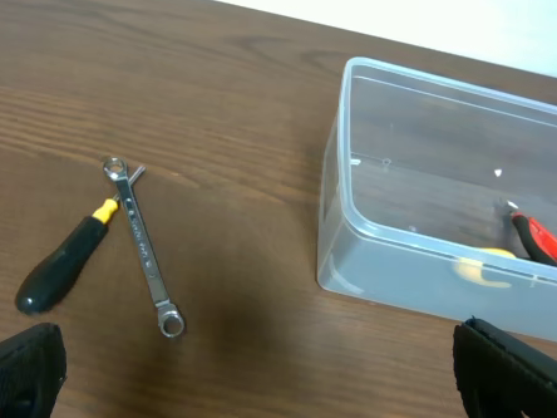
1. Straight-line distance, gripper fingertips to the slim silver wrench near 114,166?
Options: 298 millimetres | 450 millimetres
298 millimetres
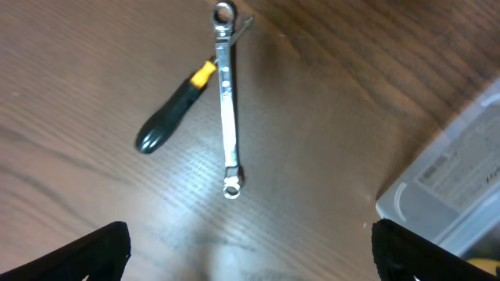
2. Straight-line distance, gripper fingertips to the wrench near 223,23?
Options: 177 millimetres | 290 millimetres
177 millimetres
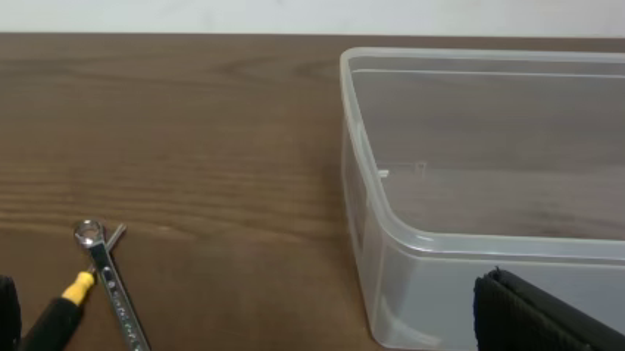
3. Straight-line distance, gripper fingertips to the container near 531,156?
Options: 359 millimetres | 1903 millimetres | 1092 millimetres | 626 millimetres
359 millimetres
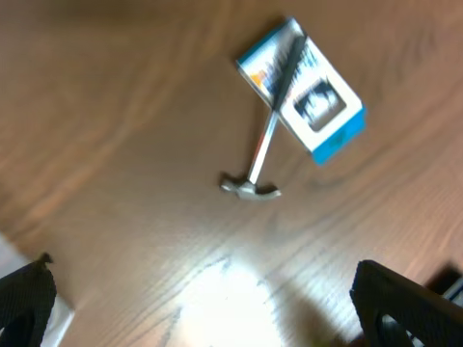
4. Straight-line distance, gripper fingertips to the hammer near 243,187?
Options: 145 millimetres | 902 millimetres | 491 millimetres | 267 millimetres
267 millimetres
